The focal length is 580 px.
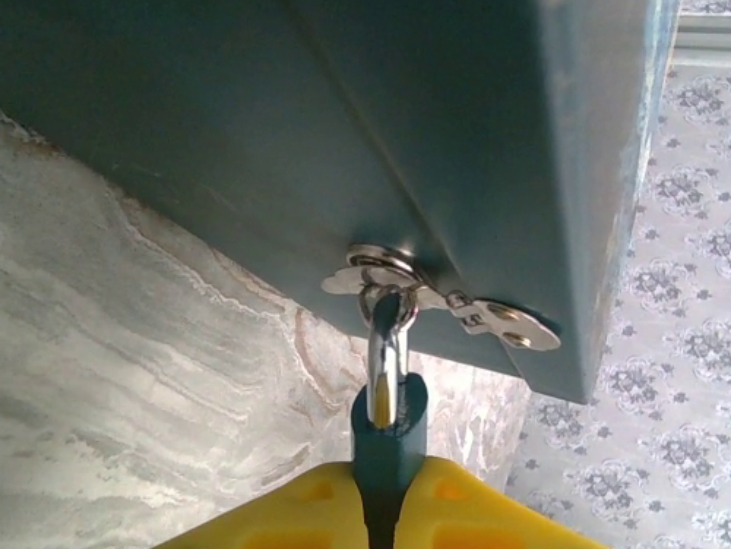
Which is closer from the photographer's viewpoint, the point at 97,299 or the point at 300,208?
the point at 300,208

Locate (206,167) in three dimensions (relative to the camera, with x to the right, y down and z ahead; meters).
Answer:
(-0.021, -0.014, 0.077)

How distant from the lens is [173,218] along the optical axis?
0.339 feet

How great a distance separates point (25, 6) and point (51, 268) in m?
0.048

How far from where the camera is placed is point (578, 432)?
2.072 feet

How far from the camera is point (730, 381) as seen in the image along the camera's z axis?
59.0cm

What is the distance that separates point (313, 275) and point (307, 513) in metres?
0.049

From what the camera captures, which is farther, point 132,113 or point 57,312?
point 57,312

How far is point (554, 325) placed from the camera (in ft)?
0.294

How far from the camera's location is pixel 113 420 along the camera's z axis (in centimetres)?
10.9

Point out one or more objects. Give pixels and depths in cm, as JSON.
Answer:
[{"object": "small teal padlock", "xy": [389, 437], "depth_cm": 7.9}]

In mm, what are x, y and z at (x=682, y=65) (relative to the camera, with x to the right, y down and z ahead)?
(389, -257, 698)

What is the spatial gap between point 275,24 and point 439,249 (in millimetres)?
39

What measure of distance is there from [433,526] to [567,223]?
4.0cm

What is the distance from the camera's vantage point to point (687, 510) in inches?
22.57

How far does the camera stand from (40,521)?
0.099m

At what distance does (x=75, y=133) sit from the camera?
80 mm

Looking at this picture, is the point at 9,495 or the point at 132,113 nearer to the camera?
the point at 132,113
